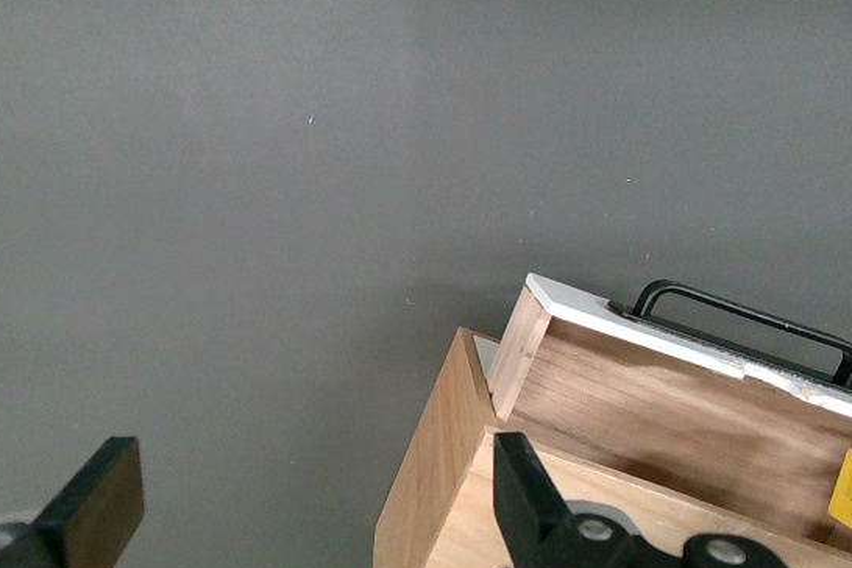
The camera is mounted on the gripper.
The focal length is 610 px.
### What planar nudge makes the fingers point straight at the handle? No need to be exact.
Correction is 23cm to the right and 1cm up.

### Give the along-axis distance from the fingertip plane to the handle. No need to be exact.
Something like 27cm.

